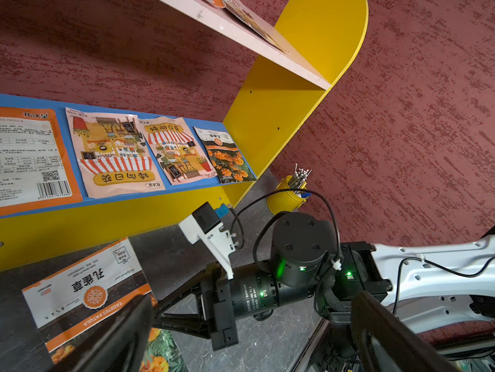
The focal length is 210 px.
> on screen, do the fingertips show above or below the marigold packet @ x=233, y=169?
Below
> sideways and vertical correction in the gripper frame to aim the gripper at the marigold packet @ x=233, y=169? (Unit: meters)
0.042 left, then 0.110 down
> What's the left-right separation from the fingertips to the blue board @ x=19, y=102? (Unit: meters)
0.352 left
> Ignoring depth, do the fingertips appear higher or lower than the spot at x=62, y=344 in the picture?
Higher
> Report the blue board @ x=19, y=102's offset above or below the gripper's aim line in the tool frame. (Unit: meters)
0.049 up
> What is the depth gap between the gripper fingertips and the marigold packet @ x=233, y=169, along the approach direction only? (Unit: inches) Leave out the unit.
15.9
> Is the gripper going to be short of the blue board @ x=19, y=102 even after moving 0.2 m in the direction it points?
Yes
